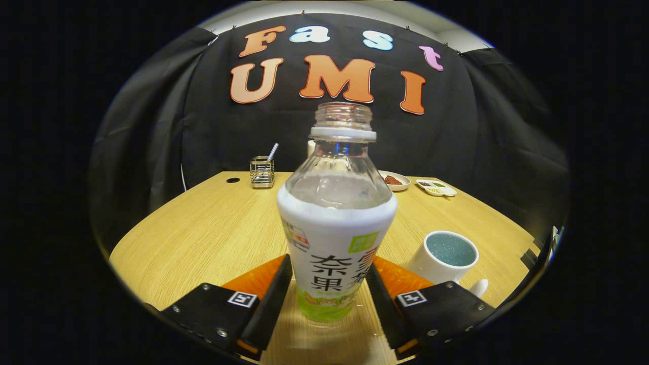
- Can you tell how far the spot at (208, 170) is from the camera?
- Approx. 647 millimetres.
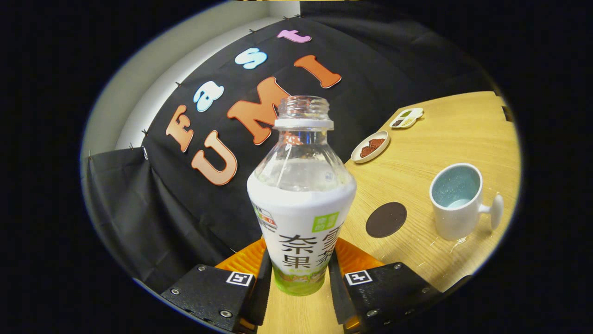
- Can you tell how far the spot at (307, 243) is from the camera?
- Approx. 74 millimetres.
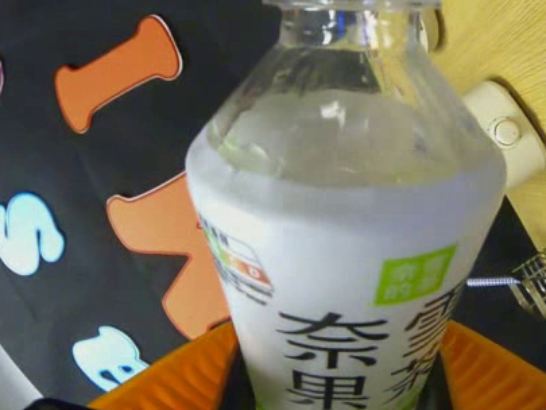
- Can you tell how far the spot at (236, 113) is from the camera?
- Approx. 76 millimetres.
